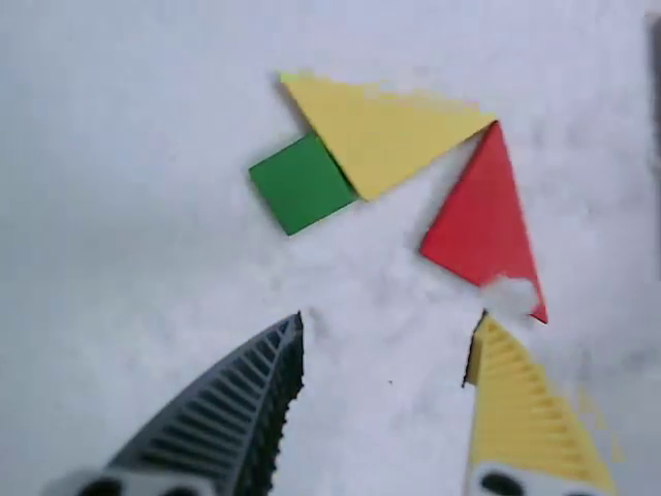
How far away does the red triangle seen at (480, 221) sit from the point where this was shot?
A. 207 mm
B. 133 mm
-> A
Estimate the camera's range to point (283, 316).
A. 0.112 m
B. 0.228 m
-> B
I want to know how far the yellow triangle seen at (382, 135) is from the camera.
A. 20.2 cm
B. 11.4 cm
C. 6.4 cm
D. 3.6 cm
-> A
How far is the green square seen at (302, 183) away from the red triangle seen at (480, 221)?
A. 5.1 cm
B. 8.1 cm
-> B
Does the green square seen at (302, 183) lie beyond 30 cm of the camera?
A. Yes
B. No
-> B
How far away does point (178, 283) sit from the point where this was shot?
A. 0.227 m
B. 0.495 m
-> A
